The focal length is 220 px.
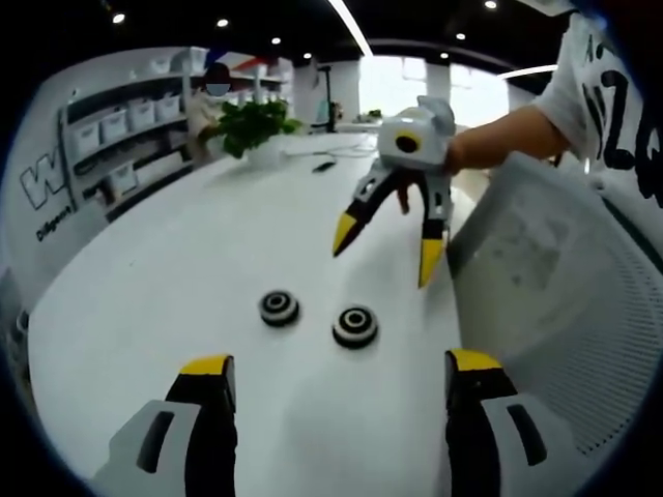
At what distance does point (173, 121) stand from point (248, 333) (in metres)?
2.507

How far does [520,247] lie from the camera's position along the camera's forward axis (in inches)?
7.70

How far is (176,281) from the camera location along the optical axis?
0.279m

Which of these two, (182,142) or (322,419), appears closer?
(322,419)

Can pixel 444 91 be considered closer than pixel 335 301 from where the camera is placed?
No

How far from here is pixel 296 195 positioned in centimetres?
51.4

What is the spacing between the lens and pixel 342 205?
452 mm

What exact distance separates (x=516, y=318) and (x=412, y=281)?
14.1 centimetres

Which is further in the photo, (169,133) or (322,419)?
(169,133)

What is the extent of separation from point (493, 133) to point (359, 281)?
0.952ft

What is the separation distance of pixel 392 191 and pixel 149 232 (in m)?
0.601

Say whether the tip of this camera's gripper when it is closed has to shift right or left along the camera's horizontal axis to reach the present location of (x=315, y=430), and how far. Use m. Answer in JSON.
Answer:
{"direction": "left", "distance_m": 0.021}

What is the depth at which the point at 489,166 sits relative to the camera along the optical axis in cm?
25.1

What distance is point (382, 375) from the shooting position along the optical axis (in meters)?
0.172

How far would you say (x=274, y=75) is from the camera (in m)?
2.879

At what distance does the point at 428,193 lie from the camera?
0.742ft

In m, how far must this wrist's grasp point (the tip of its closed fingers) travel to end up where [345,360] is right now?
0.082

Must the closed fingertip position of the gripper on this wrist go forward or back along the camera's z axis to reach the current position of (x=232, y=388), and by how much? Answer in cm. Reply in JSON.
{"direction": "back", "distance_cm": 3.5}

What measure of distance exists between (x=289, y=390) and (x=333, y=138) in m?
1.569

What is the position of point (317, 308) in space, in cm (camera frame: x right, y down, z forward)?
(-2.2, 6.0, 23.9)

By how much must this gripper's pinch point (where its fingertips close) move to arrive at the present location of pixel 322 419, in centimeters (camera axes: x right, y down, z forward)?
(-1.5, 7.5, 2.5)

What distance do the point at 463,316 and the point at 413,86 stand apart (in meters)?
4.939

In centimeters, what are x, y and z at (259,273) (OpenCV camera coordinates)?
(-10.6, 2.7, 28.9)

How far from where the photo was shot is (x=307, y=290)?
26.2 centimetres

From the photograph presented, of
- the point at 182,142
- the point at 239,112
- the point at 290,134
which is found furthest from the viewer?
the point at 182,142

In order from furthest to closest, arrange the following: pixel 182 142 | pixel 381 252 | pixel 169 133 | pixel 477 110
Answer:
pixel 477 110
pixel 182 142
pixel 169 133
pixel 381 252

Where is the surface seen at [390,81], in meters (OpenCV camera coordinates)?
(1.104, -3.603, 3.431)
